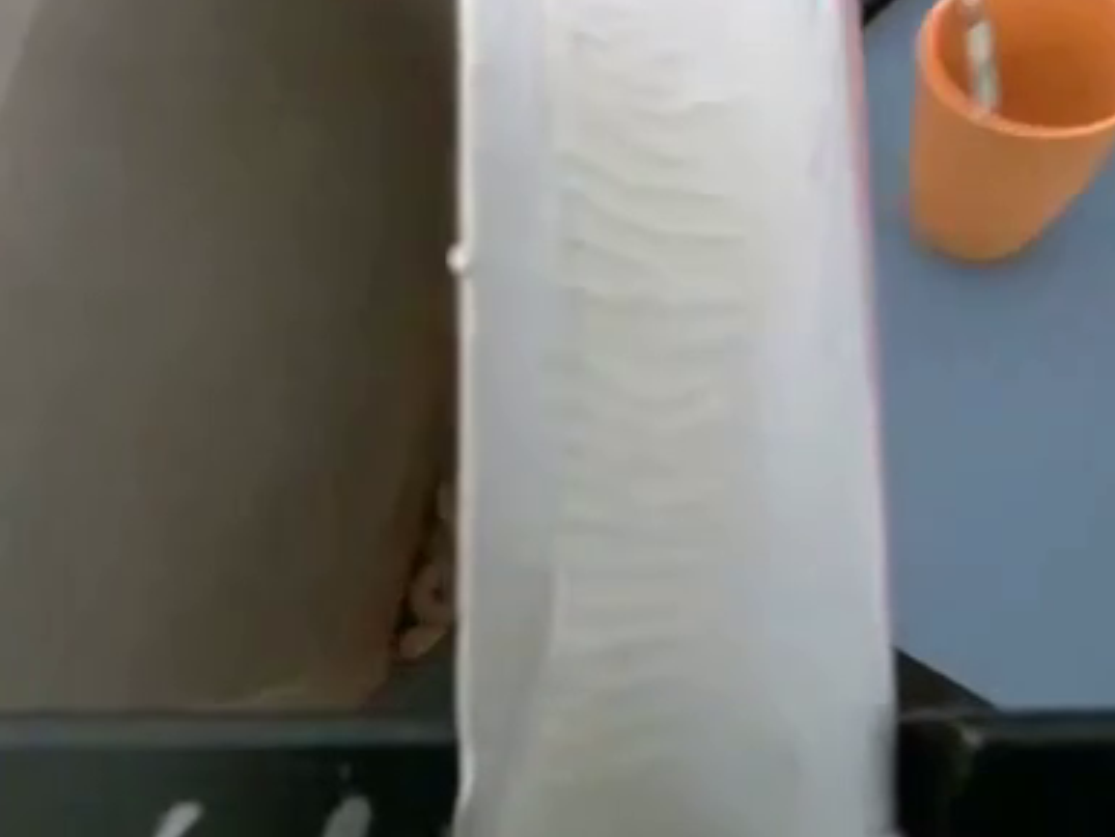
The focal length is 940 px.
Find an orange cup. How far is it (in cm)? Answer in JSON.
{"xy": [1029, 102], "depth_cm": 37.2}
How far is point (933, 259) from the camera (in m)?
0.417
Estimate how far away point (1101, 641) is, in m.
0.336
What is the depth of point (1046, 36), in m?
0.356
